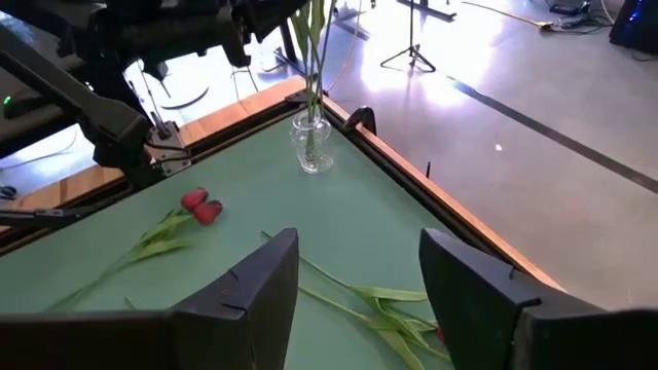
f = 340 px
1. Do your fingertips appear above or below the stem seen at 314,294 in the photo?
above
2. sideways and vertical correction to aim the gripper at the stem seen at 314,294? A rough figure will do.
4 cm to the left, then 24 cm down
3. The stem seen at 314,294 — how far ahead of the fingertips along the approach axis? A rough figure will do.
around 27 cm
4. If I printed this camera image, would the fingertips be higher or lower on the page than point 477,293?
higher
